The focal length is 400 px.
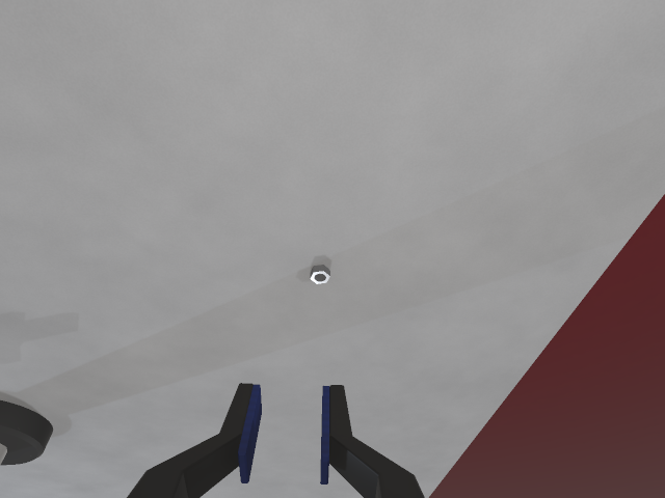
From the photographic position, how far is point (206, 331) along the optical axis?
25.6cm

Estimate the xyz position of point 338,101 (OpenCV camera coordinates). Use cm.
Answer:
(0.2, -5.7, 15.5)

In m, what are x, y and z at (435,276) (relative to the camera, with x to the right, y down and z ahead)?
(0.058, 0.016, 0.226)

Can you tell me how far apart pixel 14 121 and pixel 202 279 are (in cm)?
10.7

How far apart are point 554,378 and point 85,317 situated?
1985 millimetres

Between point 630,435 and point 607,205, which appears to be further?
point 630,435

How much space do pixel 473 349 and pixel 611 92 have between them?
0.18 metres

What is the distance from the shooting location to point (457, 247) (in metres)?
0.21

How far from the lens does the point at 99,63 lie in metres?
0.14

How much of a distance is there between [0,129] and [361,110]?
0.14 metres

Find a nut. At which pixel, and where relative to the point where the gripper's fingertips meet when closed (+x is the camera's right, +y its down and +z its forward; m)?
(322, 271), offset (0.009, -0.040, 0.074)

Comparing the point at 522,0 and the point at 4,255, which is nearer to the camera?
the point at 522,0

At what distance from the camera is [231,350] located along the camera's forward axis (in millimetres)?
272

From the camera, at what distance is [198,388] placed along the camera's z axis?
306 mm

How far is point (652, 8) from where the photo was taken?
136 millimetres

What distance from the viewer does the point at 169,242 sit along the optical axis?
0.667ft

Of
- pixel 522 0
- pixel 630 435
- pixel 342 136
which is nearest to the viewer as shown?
pixel 522 0

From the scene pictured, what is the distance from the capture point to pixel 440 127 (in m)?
0.16
